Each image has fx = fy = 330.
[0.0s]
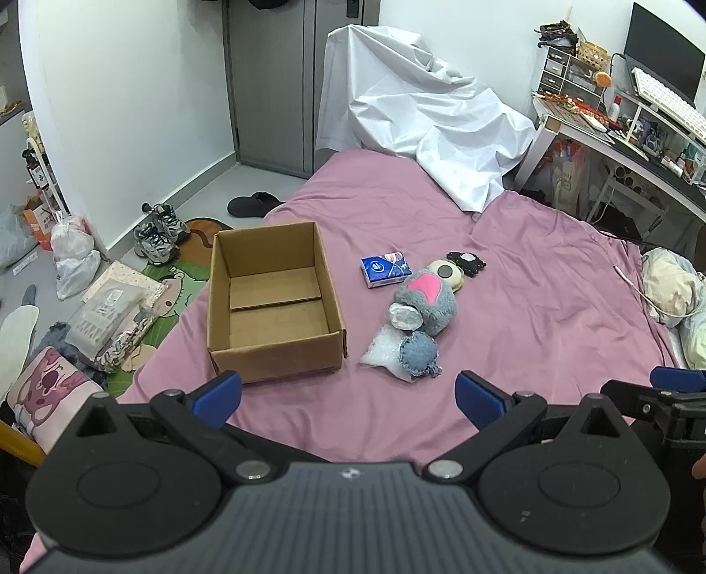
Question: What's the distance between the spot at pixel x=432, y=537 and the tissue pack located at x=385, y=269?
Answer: It comes to 0.477 meters.

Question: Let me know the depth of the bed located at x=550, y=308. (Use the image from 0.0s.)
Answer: Approximately 0.476 meters.

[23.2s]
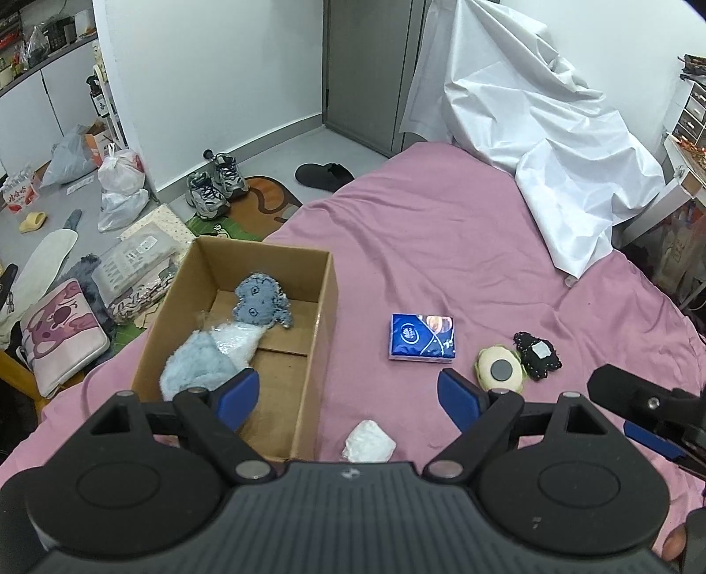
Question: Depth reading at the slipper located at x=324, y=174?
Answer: Roughly 1.165 meters from the viewpoint.

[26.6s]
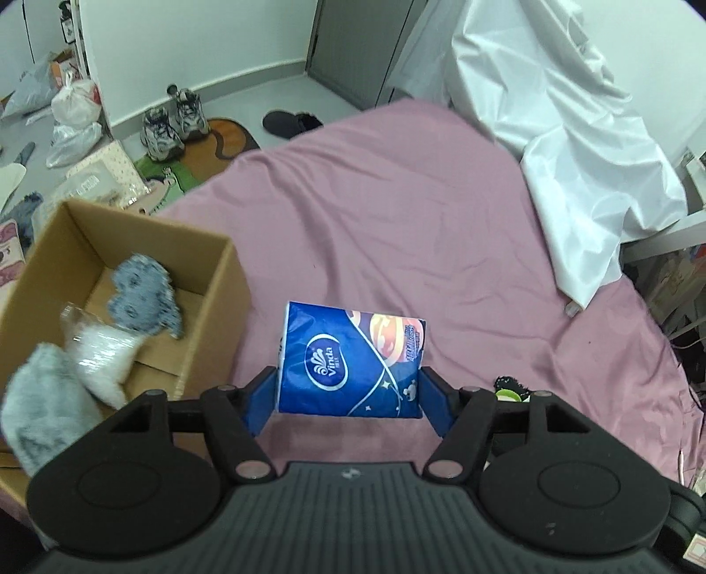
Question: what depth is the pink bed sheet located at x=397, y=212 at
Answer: Close to 0.332 meters.

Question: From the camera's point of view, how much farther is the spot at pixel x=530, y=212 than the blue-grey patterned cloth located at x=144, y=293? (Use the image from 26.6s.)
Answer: It's 0.177 meters deeper.

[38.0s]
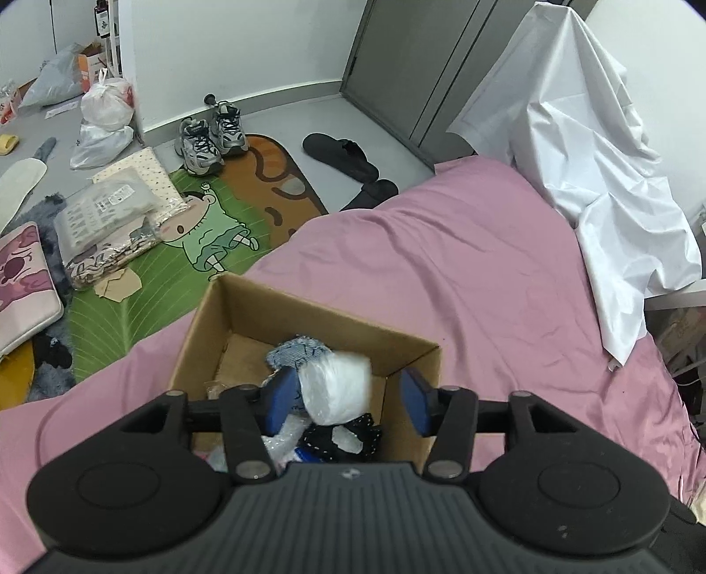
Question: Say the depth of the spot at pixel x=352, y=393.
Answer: Its depth is about 0.209 meters.

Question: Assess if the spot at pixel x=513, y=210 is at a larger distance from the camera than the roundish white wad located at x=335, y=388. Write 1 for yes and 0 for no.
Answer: 1

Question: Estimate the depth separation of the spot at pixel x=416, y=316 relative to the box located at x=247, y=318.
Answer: Approximately 0.084 meters.

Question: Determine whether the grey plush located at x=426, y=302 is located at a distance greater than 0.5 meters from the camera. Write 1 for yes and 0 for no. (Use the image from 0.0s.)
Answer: 0

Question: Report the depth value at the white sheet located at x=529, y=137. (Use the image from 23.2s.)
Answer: The white sheet located at x=529, y=137 sits about 0.567 meters away.

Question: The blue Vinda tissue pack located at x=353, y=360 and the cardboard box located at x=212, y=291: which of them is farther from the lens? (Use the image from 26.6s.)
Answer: The cardboard box is farther.

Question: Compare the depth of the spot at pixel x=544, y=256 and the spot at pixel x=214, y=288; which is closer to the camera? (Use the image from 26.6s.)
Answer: the spot at pixel x=214, y=288

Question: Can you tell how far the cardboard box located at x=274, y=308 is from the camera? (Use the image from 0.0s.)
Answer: About 0.473 meters.

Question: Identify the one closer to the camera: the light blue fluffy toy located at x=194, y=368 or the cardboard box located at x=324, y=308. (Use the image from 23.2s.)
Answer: I'd say the light blue fluffy toy.

